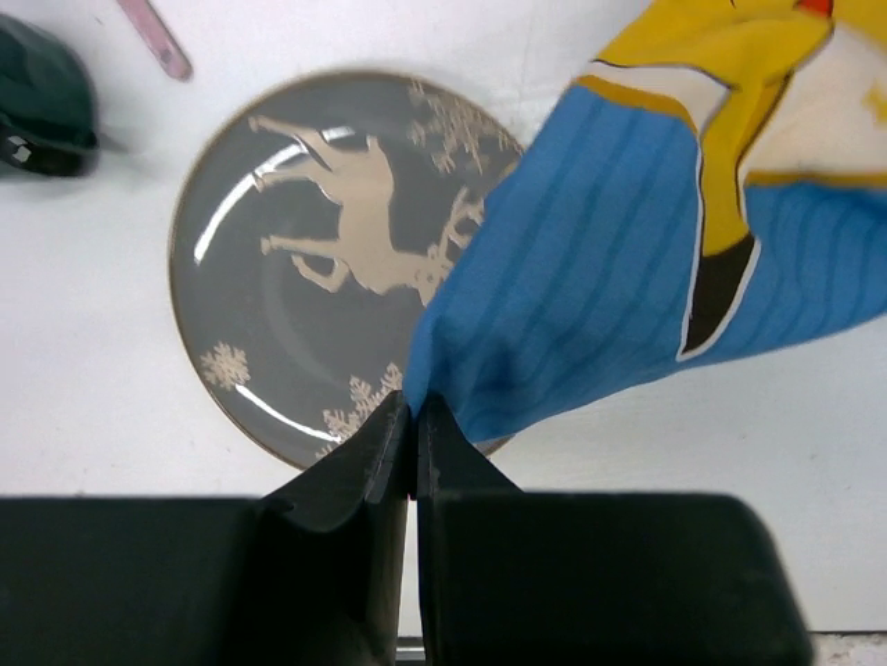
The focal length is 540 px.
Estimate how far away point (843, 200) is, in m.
0.192
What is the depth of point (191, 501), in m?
0.034
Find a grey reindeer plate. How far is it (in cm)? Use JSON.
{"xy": [330, 207], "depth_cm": 28.2}
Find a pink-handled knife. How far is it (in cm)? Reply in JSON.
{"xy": [146, 21], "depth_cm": 27.8}
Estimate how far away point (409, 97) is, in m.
0.251
